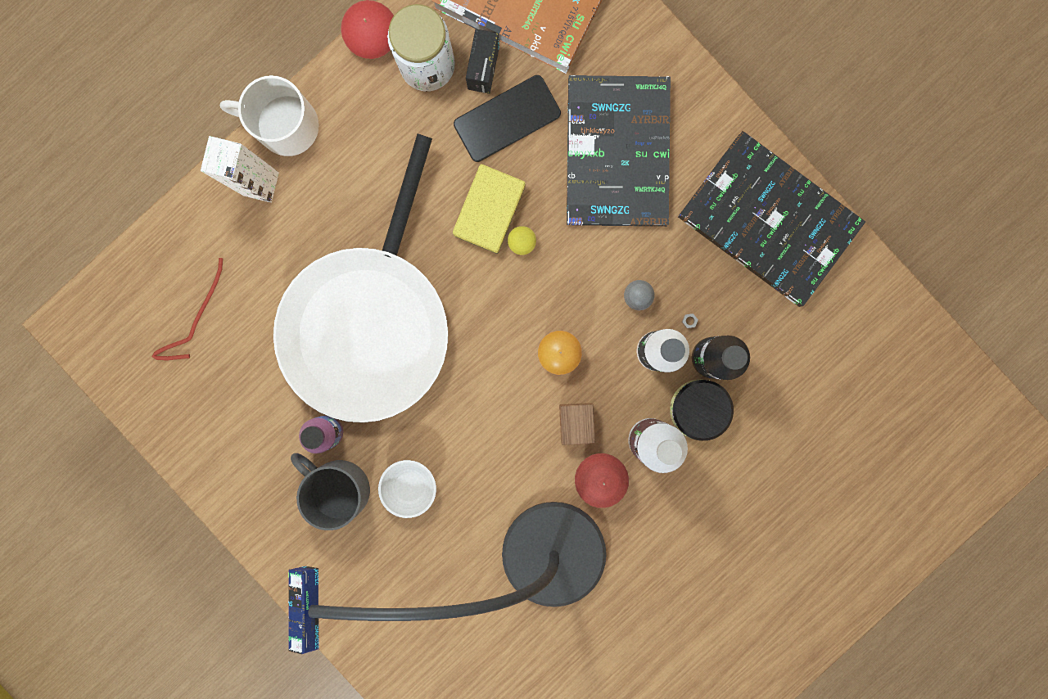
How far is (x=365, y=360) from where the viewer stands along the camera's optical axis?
150.9 centimetres

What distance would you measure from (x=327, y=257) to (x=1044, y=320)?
1.50 meters

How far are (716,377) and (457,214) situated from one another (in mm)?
431

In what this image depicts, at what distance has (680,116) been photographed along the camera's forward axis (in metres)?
1.52

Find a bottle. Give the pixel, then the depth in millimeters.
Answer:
(320, 434), 1405 millimeters

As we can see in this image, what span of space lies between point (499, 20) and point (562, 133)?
0.18 meters

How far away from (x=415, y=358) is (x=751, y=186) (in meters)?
0.53

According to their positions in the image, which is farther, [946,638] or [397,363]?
[946,638]

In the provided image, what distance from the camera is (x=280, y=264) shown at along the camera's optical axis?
4.965 ft

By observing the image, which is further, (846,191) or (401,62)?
(846,191)

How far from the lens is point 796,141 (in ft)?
7.09

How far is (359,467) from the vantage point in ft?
4.96

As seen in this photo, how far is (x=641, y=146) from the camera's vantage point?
149.6 centimetres

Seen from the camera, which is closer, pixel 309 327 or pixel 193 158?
pixel 309 327

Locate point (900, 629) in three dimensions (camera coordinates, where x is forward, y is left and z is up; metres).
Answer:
(2.156, -0.760, -0.565)

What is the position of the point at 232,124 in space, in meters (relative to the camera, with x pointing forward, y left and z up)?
(2.160, 0.591, 0.457)

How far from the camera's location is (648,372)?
1.51 metres

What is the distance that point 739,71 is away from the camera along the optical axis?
2.16 meters

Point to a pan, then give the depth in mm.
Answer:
[363,324], 1509 mm
